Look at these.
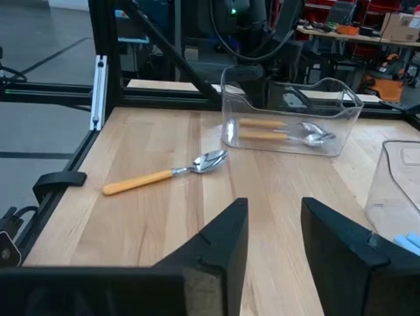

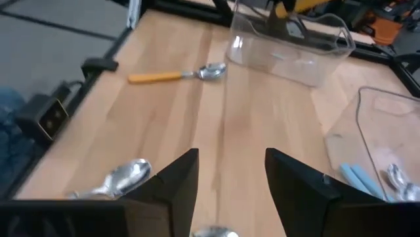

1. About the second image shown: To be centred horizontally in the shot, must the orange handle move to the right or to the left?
Right
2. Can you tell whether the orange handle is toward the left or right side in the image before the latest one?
Left
